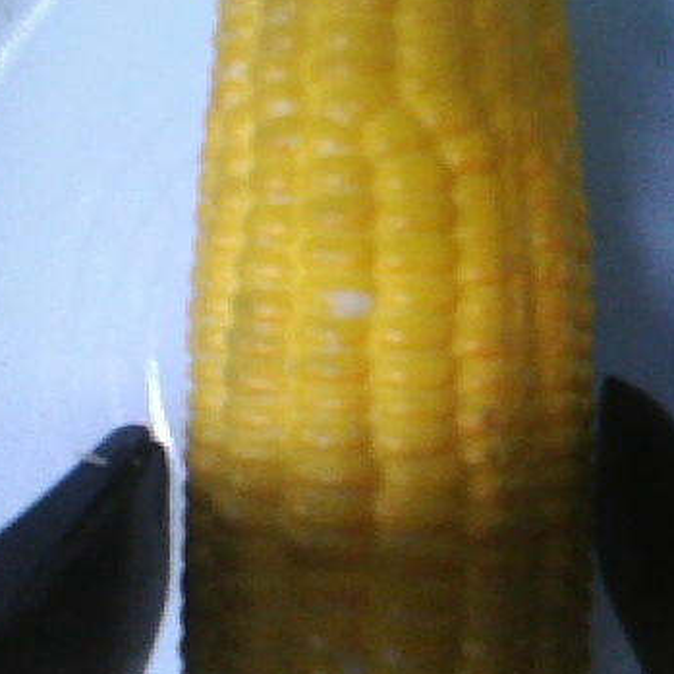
up or down, gripper frame, gripper line to the corn seen at <394, 174>, how far
(in centimeters) A rough figure will do. Say it as you would aloud. Don't guess: give 'can't see it' if it isn't shown. Up by four centimetres
Does this frame include the plate? Yes
